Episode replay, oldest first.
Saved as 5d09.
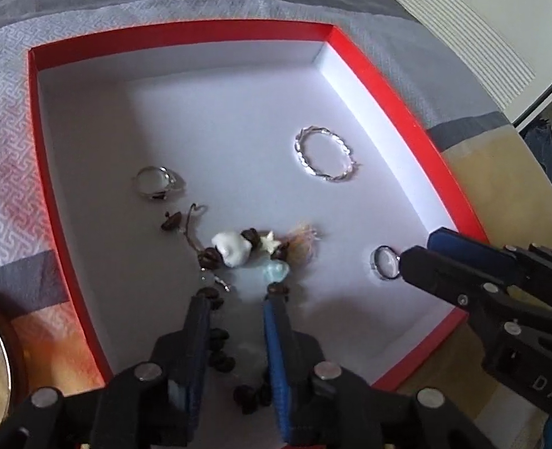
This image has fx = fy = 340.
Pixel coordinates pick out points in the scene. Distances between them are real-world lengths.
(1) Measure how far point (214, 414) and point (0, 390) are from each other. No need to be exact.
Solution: 88mm.
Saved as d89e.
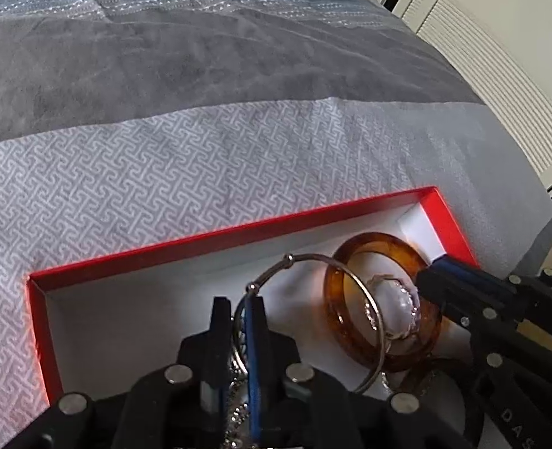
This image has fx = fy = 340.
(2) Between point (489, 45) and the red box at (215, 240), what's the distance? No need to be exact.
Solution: 1196mm.
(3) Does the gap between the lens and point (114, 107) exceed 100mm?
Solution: Yes.
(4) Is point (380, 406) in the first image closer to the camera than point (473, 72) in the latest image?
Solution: Yes.
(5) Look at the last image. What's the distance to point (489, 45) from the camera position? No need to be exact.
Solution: 853mm.
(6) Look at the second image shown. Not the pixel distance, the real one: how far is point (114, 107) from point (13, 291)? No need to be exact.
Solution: 115mm.
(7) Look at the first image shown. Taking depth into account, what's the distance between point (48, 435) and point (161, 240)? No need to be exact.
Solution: 101mm.
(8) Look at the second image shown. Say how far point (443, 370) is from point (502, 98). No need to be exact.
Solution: 1083mm.
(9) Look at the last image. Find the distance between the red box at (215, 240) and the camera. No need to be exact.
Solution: 122mm.
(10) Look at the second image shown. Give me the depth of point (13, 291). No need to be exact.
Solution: 109mm.
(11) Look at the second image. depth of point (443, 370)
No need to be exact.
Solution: 166mm.
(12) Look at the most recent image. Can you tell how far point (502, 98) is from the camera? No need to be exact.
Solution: 882mm.
